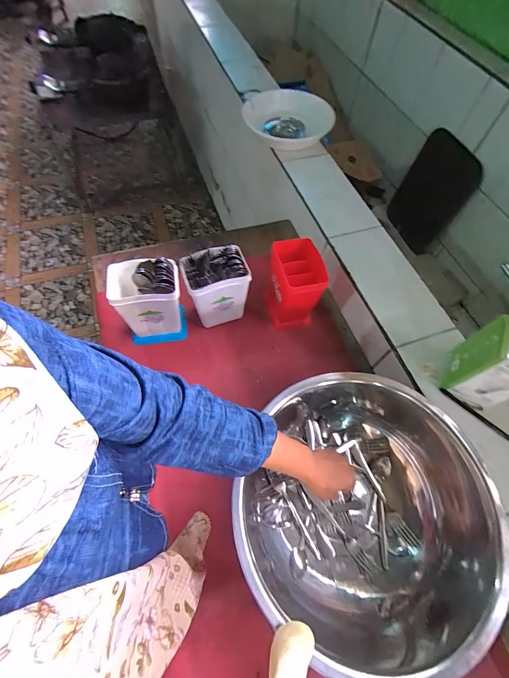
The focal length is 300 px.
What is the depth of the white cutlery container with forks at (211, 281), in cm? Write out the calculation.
Edges: (207, 248), (232, 321)
Physical size: about 16.3 cm
Size in pixels = sqrt((232 - 207)^2 + (321 - 248)^2) = 77 px
Depth = focal length * physical size / size in pixels = 300 * 16.3 / 77 = 63.5 cm
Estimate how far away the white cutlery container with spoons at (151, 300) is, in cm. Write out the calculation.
Edges: (147, 257), (147, 343)
Physical size: about 17.3 cm
Size in pixels = 343 - 257 = 86 px
Depth = focal length * physical size / size in pixels = 300 * 17.3 / 86 = 60.3 cm
